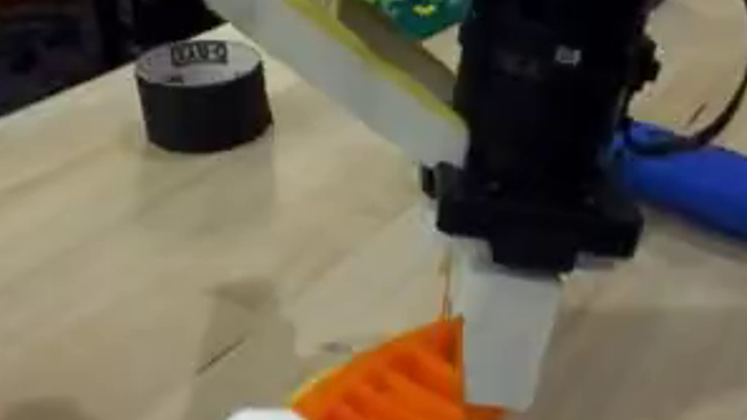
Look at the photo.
The physical width of the black tape roll comes out to 81 mm.
The real-world distance between the black tape roll @ (202, 76) and the blue screwdriver @ (720, 189) is approximately 345 mm.
The depth of the black tape roll is 613 mm.
